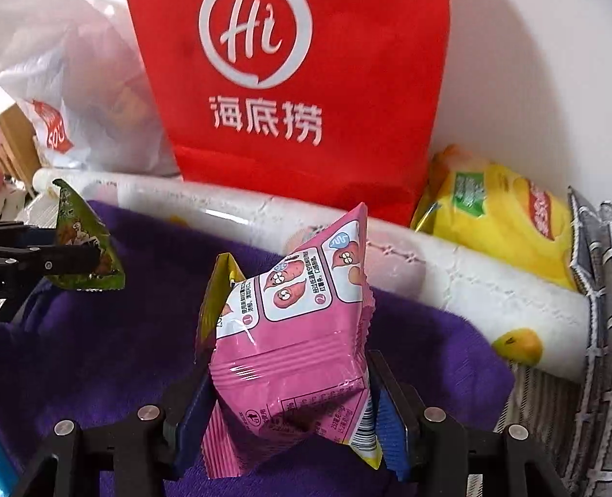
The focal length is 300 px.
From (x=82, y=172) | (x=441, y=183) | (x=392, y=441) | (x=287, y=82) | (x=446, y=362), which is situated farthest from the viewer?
(x=82, y=172)

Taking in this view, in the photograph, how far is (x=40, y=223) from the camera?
27.7cm

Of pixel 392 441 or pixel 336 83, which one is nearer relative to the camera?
pixel 392 441

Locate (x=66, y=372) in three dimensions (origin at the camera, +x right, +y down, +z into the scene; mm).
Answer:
(-173, 85, 151)

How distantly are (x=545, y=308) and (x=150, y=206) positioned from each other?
28.6 cm

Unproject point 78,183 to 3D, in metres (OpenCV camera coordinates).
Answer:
(-0.244, -0.078, 0.250)

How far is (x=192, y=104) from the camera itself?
206 mm

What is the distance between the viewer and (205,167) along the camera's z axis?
252 millimetres

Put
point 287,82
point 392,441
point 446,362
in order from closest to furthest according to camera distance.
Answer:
point 392,441 < point 446,362 < point 287,82

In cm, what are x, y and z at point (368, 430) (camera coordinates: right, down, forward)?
(2.1, 5.9, 8.4)

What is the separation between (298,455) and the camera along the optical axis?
0.125m

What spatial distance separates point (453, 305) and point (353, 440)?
0.097 m

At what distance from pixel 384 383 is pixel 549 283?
0.152 metres

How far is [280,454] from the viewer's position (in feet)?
0.412

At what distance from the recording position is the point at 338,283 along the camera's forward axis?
0.303 ft

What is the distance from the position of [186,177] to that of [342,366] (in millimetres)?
254

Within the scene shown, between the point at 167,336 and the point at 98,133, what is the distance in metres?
0.225

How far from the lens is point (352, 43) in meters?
0.127

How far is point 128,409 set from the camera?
0.458 feet

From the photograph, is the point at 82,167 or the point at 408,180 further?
the point at 82,167

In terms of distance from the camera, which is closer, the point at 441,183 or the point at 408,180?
the point at 408,180

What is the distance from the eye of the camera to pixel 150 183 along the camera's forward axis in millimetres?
221

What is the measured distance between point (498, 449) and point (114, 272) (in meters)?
0.222
